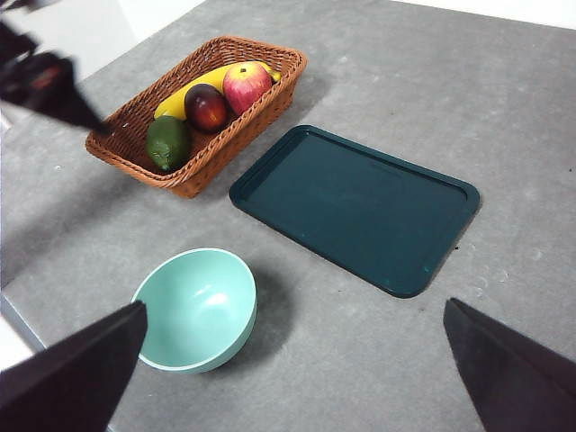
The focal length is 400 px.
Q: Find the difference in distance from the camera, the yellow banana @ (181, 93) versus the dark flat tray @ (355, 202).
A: 119 mm
